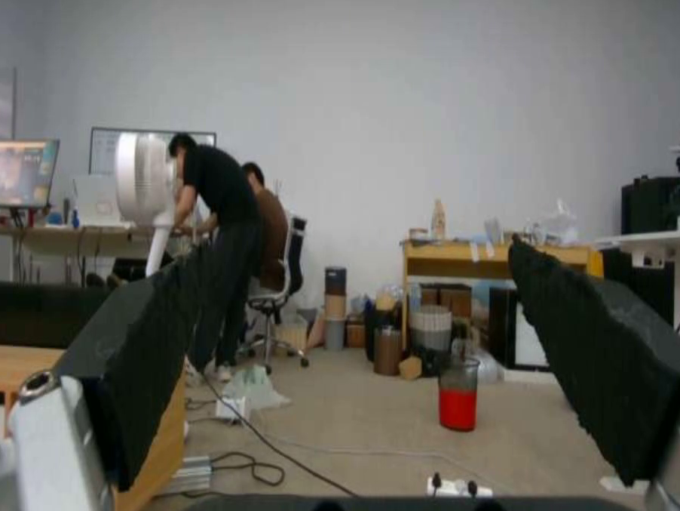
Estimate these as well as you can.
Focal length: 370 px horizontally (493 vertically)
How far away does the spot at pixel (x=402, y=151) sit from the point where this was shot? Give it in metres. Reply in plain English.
Close to 3.8 m.
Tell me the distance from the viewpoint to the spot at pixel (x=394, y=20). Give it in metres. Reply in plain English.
About 3.9 m from the camera.
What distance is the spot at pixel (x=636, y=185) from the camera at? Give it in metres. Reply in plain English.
About 3.5 m from the camera.
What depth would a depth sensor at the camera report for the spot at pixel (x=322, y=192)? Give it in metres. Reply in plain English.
It's roughly 3.8 m from the lens.
